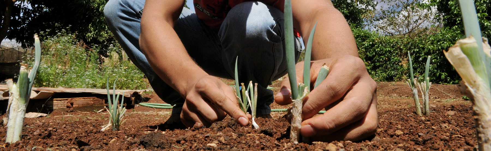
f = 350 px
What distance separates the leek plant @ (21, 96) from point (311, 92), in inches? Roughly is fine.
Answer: 14
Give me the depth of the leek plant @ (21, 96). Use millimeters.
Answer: 437
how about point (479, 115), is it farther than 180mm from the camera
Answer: yep
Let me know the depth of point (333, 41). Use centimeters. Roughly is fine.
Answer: 48
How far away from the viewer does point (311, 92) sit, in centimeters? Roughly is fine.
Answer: 39
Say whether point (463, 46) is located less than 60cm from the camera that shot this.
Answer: yep
